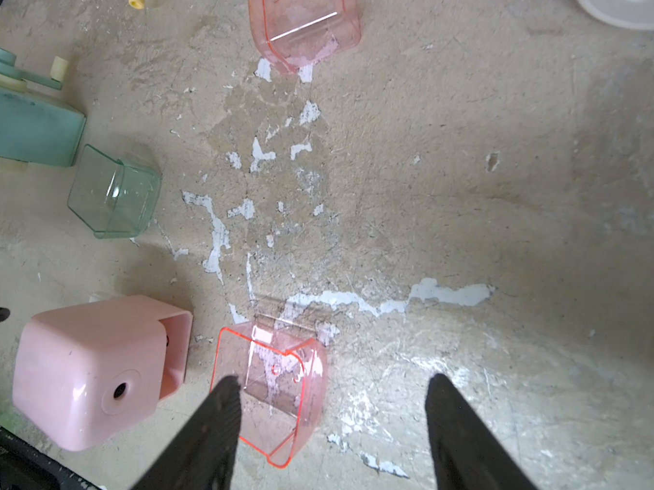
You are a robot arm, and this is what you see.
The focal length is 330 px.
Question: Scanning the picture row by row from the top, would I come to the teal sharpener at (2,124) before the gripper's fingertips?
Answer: Yes.

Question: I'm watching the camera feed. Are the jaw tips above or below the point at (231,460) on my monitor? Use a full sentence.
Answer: In the camera image, the jaw tips are above the point at (231,460).

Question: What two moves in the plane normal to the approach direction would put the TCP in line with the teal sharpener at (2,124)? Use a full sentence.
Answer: To aim the arm at the teal sharpener at (2,124), jog it 25.5cm left and 2.9cm up.

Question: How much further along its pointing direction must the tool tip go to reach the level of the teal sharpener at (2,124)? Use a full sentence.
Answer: The gripper's remaining advance to be level with the teal sharpener at (2,124) is 18.7cm.

